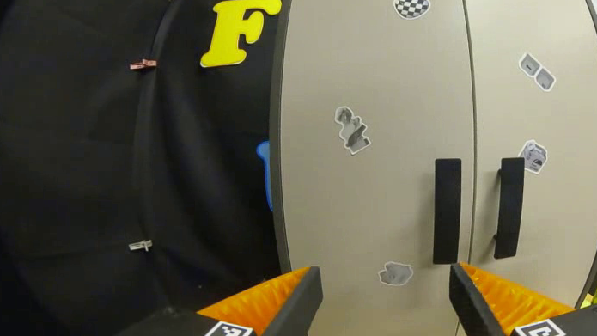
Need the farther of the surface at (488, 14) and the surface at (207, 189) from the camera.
surface at (207, 189)
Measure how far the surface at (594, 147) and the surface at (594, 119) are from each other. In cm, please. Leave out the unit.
4.7
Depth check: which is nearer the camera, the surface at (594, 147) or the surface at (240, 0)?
surface at (594, 147)
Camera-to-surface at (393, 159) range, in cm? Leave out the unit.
32.1
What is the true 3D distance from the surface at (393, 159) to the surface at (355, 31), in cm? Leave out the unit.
20.5
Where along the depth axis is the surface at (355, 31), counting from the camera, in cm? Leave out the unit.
32.4
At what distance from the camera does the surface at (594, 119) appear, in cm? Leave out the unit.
20.0
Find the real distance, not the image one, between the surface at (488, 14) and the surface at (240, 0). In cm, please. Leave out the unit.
96.6
